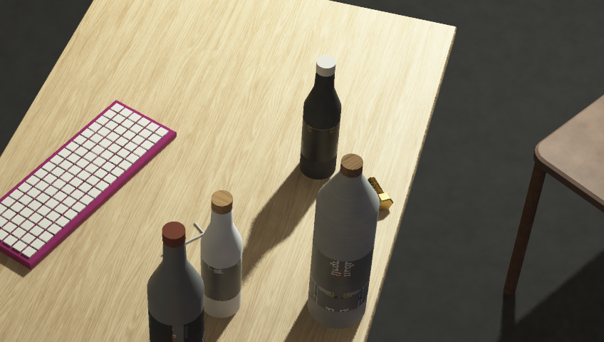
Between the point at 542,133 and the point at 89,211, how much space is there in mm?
1711

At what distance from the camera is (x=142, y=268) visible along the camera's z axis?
207.4 cm

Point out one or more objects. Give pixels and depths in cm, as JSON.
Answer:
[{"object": "keyboard", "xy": [77, 181], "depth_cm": 216.9}, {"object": "bolt", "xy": [383, 196], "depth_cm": 216.8}]

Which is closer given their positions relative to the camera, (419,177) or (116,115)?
(116,115)

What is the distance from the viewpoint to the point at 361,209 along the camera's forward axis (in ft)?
6.047

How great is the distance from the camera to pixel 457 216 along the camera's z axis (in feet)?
10.911

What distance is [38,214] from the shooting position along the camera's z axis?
2.117m

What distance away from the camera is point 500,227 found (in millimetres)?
3307

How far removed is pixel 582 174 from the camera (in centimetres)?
280.2

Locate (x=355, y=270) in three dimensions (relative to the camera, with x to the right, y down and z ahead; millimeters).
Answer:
(76, 140, 1921)

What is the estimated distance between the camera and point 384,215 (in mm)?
2173

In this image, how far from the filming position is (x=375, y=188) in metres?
2.188

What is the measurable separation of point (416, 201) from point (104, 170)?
1.313 metres

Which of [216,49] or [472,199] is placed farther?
[472,199]

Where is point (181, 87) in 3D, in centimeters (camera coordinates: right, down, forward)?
(-20.9, -14.5, 235.6)

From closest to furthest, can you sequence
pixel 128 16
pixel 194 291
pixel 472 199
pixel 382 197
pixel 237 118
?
pixel 194 291
pixel 382 197
pixel 237 118
pixel 128 16
pixel 472 199

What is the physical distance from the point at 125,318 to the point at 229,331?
0.156 meters

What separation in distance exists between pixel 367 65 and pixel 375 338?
0.855 meters
